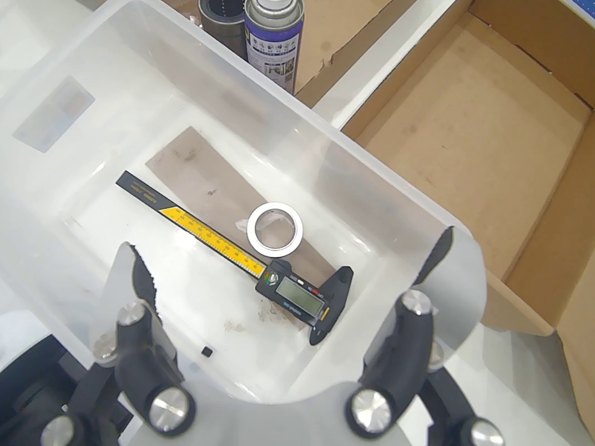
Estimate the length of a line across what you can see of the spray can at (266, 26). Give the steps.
True size ≈ 4.4 cm
Edge pixels: (243, 24), (302, 31)
Size in the image = √((302 − 243)² + (31 − 24)²) = 59 px
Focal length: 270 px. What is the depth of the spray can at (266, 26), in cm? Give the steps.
Depth = focal length × true size / size in the image = 270 × 4.4 / 59 = 20.1 cm
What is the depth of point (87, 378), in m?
0.074
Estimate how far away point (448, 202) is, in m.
0.261
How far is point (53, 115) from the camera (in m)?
0.187
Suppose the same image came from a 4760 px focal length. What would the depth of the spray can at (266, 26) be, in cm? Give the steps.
Depth = focal length × true size / size in the image = 4760 × 4.4 / 59 = 355.0 cm
